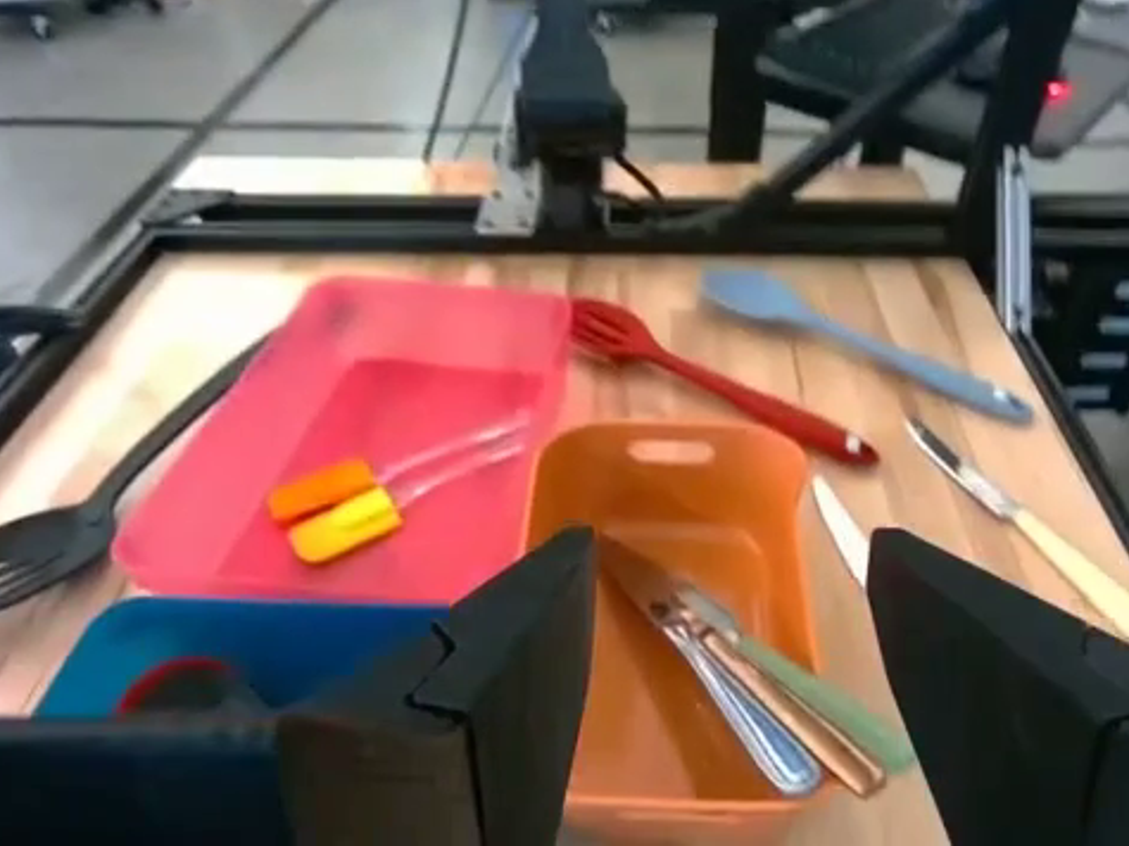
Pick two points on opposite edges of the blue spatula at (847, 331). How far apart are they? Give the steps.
Actual size ≈ 26.4 cm
Edge pixels: (705, 276), (1021, 400)
Size in the image = √((1021 - 705)² + (400 - 276)²) = 339 px
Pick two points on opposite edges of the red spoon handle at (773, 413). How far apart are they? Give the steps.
Actual size ≈ 17.7 cm
Edge pixels: (651, 356), (875, 461)
Size in the image = √((875 - 651)² + (461 - 356)²) = 247 px
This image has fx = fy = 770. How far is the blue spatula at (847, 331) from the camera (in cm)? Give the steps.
Distance = focal length × actual size / size in the image = 770 × 26.4 / 339 = 60.0 cm
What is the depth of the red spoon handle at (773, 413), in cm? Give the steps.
Distance = focal length × actual size / size in the image = 770 × 17.7 / 247 = 55.2 cm
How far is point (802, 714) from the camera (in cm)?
32.0
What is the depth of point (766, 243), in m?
0.69
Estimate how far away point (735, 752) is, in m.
0.37
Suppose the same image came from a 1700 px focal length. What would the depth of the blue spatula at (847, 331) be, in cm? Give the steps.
Distance = focal length × actual size / size in the image = 1700 × 26.4 / 339 = 132.4 cm
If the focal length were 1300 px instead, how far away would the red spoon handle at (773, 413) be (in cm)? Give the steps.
Distance = focal length × actual size / size in the image = 1300 × 17.7 / 247 = 93.2 cm
